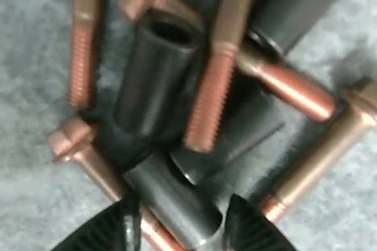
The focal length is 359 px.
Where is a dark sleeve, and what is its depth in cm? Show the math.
Location: (173, 205)
Edge pixels: (142, 161), (209, 237)
Size in pixels = √((209 - 142)² + (237 - 161)²) = 101 px
Actual size ≈ 3.3 cm
Depth = focal length · actual size / size in pixels = 359 · 3.3 / 101 = 11.7 cm
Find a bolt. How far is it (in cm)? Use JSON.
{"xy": [101, 168], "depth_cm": 11.6}
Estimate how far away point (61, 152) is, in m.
0.109
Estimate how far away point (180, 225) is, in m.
0.114
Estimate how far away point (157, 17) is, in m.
0.094
